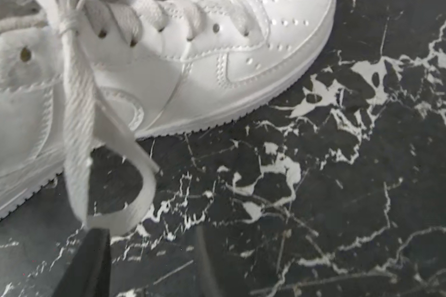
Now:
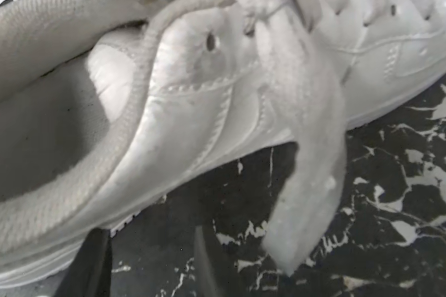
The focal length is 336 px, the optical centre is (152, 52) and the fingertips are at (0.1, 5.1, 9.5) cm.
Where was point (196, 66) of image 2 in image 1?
[10, 73]
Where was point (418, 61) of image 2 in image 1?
[247, 69]
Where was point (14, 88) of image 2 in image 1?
out of view
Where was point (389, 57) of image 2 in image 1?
[219, 65]
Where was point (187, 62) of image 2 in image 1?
[2, 71]
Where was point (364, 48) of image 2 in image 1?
[190, 58]
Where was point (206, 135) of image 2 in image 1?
[37, 128]
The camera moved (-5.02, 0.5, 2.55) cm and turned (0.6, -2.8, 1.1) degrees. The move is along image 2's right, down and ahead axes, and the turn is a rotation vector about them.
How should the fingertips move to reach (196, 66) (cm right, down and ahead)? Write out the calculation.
Match in image 1: (10, 73)
Lens distortion: small
Corrected for the turn = (10, 73) rotated by (-0.6, 2.8, -1.1) degrees = (29, 79)
Parallax in x = 29 - 196 = -167 px
Pixels from centre = 29 - 152 = -123 px
Depth = (focal length × move right - pixels from centre × move ahead) / parallax = (336 × (-5.02) - (-123) × 2.55) / (-167) = (-1686.72 - (-313.65)) / (-167) = -1373.07 / (-167) = 8.2 cm
Right of the camera = (x - centre x) × depth / focal length = (196 - 152) × 8.2 / 336 = 1.1 cm
Down from the camera = (y - centre y) × depth / focal length = (66 - 52) × 8.2 / 336 = 0.3 cm
From the fingertips = (right, down, depth) - fingertips = (1.1, 0.3, 8.2) - (0.1, 5.1, 9.5) = (1.0, -4.8, -1.3) cm
Between the fingers? no
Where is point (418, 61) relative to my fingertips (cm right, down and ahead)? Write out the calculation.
Match in image 1: (247, 69)
Lens distortion: small
Corrected for the turn = (247, 69) rotated by (-0.6, 2.8, -1.1) degrees = (265, 71)
Parallax in x = 265 - 418 = -153 px
Pixels from centre = 265 - 152 = 113 px
Depth = (focal length × move right - pixels from centre × move ahead) / parallax = (336 × (-5.02) - 113 × 2.55) / (-153) = (-1686.72 - 288.15) / (-153) = -1974.87 / (-153) = 12.9 cm
Right of the camera = (x - centre x) × depth / focal length = (418 - 152) × 12.9 / 336 = 10.2 cm
Down from the camera = (y - centre y) × depth / focal length = (61 - 52) × 12.9 / 336 = 0.3 cm
From the fingertips = (right, down, depth) - fingertips = (10.2, 0.3, 12.9) - (0.1, 5.1, 9.5) = (10.1, -4.8, 3.4) cm
Between the fingers? no
